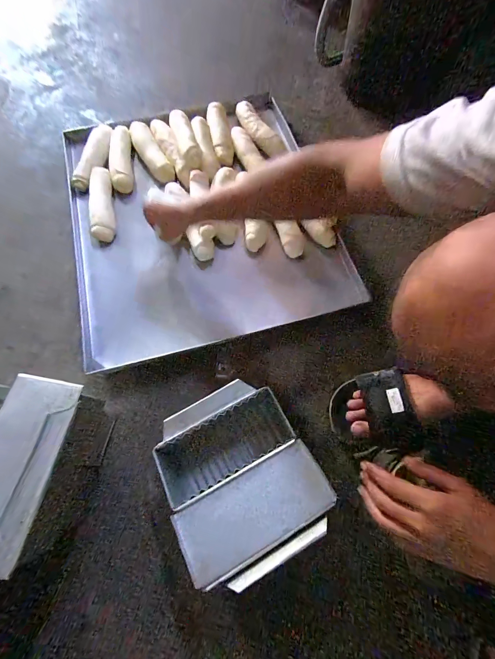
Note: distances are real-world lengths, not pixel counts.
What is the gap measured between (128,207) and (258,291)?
36.9 cm

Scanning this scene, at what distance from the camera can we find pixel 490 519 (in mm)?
308

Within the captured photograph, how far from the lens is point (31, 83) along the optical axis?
894mm

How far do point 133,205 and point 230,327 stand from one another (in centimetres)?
38.3

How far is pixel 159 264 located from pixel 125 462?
0.372 m

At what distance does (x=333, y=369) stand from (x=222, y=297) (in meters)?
0.270

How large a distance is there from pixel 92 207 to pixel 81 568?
2.228ft

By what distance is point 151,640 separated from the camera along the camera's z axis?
48.7cm

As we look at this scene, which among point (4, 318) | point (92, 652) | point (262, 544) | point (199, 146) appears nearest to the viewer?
point (262, 544)

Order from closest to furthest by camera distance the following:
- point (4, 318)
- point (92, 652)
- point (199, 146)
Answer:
point (92, 652)
point (4, 318)
point (199, 146)

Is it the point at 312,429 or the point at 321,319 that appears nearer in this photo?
the point at 312,429

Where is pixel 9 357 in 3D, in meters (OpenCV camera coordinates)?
(-0.456, 0.054, 0.572)

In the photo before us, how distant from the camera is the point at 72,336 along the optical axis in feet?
2.114

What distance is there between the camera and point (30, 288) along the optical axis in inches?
26.21

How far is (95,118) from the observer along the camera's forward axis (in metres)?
0.823

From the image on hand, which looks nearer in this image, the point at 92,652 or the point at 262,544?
the point at 262,544

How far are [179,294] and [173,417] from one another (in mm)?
259

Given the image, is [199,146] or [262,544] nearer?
[262,544]

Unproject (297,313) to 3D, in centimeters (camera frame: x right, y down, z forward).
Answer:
(10.8, -3.4, 64.1)

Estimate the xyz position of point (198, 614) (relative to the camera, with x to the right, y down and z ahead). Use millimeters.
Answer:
(-82, 478, 499)

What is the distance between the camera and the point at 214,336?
607 millimetres

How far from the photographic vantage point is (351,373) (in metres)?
0.536

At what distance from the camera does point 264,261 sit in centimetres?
65.2
